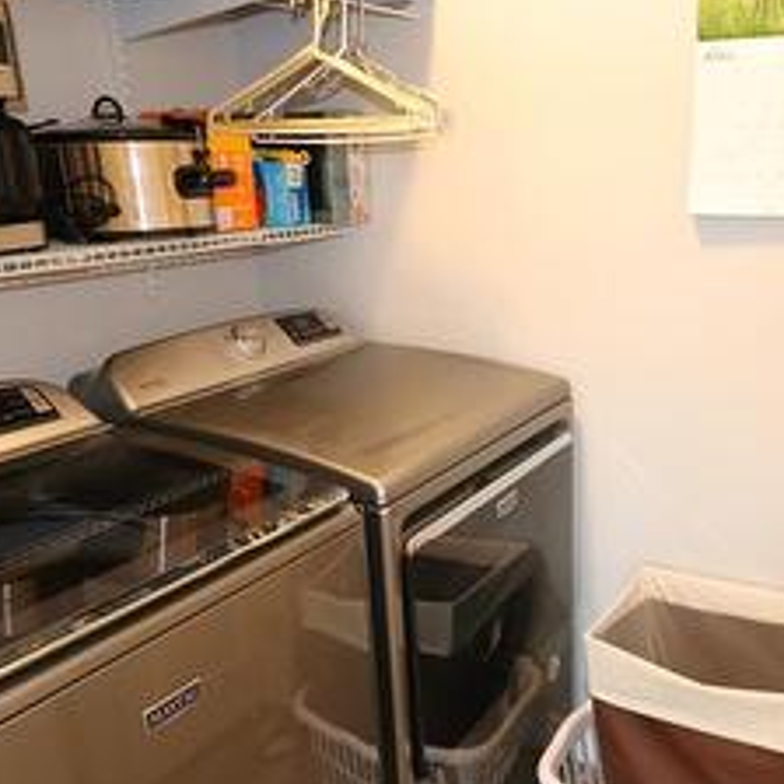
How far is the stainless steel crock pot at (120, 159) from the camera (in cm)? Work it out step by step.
Endpoints: (39, 179), (234, 179)
Real size ≈ 31.1 cm
Apparent size = 234 − 39 = 195 px
Focal length ≈ 890 px
Depth = focal length × real size / apparent size = 890 × 31.1 / 195 = 141.9 cm
